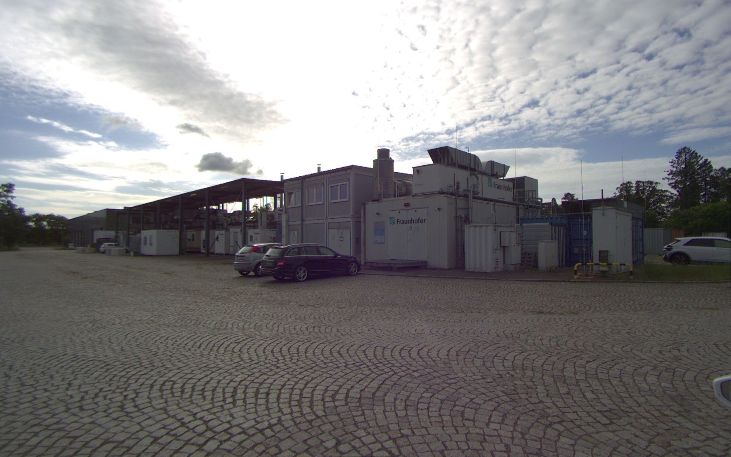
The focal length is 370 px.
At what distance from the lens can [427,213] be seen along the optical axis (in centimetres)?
1862

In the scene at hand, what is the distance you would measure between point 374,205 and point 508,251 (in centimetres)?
771

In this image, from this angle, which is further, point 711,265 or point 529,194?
point 529,194

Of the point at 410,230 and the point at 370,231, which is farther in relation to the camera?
the point at 370,231

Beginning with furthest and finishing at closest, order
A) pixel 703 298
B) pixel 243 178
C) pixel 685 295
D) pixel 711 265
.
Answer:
pixel 243 178
pixel 711 265
pixel 685 295
pixel 703 298

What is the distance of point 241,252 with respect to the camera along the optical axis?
1718 cm

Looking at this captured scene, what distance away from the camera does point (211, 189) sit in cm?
3913

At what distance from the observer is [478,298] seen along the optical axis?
10.2 metres

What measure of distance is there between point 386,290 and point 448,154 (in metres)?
10.7

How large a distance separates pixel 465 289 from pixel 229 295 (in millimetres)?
7099

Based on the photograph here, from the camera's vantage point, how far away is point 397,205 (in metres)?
20.1

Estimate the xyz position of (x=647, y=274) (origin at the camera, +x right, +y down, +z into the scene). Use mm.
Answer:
(10449, 1552, 14029)

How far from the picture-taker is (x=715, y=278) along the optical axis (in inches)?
533

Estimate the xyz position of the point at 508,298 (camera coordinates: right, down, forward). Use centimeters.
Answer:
(379, 175, 1012)

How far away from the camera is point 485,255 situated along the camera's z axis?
648 inches

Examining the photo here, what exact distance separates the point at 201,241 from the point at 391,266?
34391mm

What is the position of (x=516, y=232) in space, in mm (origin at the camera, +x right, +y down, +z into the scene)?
(6945, 55, 17515)

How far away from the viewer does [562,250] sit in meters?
19.7

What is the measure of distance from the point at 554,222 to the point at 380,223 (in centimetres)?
906

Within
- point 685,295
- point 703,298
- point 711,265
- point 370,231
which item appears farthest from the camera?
point 370,231

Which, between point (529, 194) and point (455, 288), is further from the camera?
point (529, 194)

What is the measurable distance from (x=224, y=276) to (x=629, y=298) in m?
14.6

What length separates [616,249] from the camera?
15269 mm
